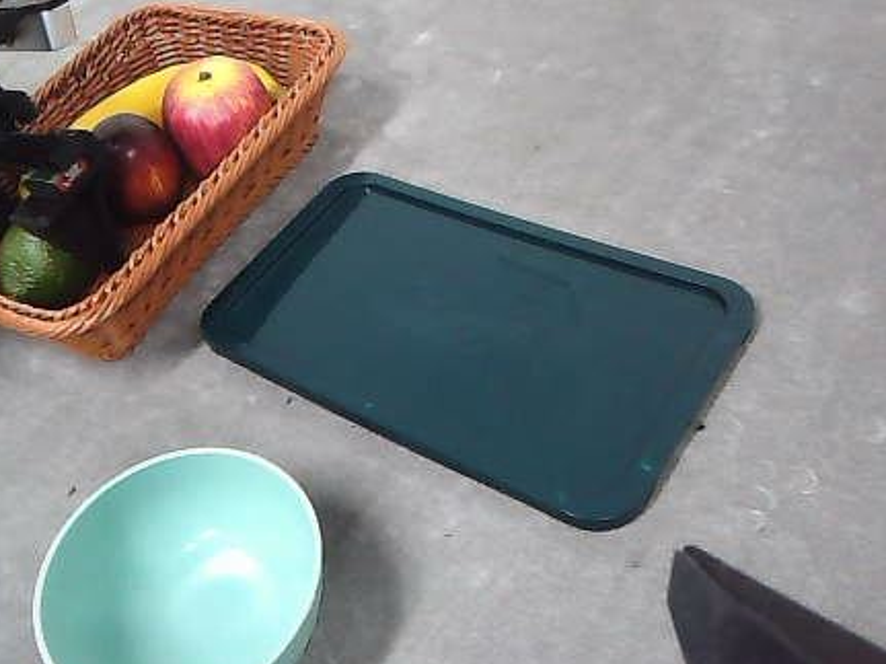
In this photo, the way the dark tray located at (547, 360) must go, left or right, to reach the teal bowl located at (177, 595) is left.
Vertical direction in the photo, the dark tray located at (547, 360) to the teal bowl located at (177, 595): down.
